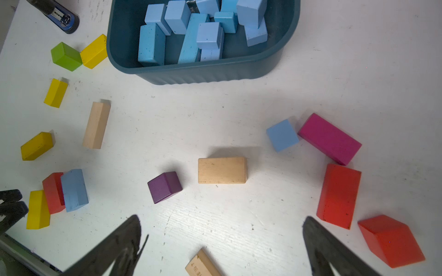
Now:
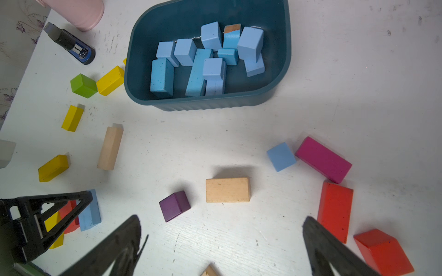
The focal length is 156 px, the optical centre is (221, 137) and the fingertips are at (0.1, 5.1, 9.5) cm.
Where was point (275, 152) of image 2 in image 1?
[275, 131]
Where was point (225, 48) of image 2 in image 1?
[223, 11]
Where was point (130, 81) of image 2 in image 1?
[113, 48]
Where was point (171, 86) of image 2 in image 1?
[162, 56]
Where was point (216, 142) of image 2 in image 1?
[211, 119]
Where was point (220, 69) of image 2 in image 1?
[217, 35]
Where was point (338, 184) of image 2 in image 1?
[345, 166]
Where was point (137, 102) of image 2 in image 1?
[121, 70]
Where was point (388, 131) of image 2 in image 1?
[405, 109]
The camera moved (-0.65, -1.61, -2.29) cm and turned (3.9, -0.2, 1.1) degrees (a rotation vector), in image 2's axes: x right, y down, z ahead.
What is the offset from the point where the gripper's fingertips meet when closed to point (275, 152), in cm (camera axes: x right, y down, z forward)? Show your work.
In image 1: (275, 131)
Lens distortion: small
Without the rotation = (275, 131) rotated by (-3.9, 0.2, -1.1) degrees = (276, 141)
Shift in y = 141 - 152 = -11 px
Pixels from centre = 141 - 137 = 4 px
Depth = (focal length * move down - pixels from centre * move ahead) / shift = (156 * (-1.61) - 4 * (-2.29)) / (-11) = (-251.16 - (-9.16)) / (-11) = -242 / (-11) = 22.0 cm
Right of the camera = (x - centre x) * depth / focal length = (275 - 221) * 22.0 / 156 = 7.6 cm
Down from the camera = (y - centre y) * depth / focal length = (152 - 137) * 22.0 / 156 = 2.1 cm
From the fingertips = (right, down, depth) - fingertips = (7.6, 2.1, 22.0) - (0.1, 5.1, 9.5) = (7.5, -3.0, 12.5) cm
Between the fingers? no
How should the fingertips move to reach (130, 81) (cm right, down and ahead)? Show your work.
In image 1: (113, 48)
Lens distortion: small
Without the rotation = (113, 48) rotated by (-3.9, 0.2, -1.1) degrees = (116, 64)
Shift in y = 64 - 81 = -17 px
Pixels from centre = 64 - 137 = -73 px
Depth = (focal length * move down - pixels from centre * move ahead) / shift = (156 * (-1.61) - (-73) * (-2.29)) / (-17) = (-251.16 - 167.17) / (-17) = -418.33 / (-17) = 24.6 cm
Right of the camera ≈ -14.5 cm
Down from the camera ≈ -8.2 cm
From the fingertips = (right, down, depth) - fingertips = (-14.5, -8.2, 24.6) - (0.1, 5.1, 9.5) = (-14.6, -13.3, 15.1) cm
Between the fingers? no
